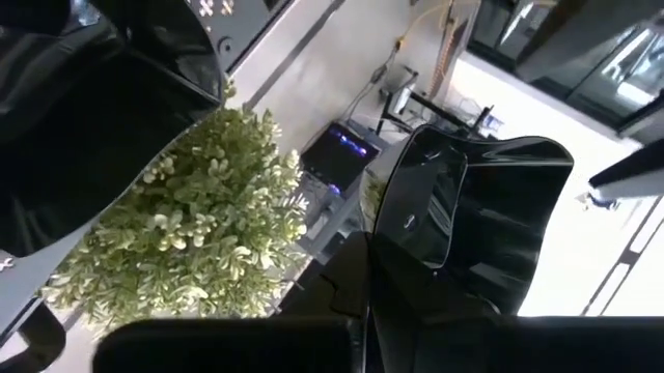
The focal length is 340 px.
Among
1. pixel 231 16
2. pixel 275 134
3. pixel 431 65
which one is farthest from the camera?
pixel 431 65

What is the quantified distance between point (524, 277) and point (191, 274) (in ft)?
0.577

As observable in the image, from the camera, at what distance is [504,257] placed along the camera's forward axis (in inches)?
5.58

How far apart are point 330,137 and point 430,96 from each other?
4.718ft

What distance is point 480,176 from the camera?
134mm

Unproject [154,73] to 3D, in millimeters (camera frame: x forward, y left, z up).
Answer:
(123, 68, 42)

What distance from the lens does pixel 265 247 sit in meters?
0.231

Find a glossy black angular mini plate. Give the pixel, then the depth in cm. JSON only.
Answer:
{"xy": [468, 228], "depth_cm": 14.1}

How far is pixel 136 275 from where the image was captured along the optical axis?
202 millimetres

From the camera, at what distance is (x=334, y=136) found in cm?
295.5

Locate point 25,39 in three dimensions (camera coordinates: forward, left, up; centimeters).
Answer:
(10.1, 9.4, 4.5)

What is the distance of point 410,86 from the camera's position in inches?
142.83

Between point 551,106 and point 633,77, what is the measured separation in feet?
2.222

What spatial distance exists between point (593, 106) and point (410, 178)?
4145 mm

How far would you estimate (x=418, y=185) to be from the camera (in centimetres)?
12.6

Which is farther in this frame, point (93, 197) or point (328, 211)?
point (328, 211)

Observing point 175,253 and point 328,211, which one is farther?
point 328,211

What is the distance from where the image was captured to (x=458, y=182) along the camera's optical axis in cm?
13.4
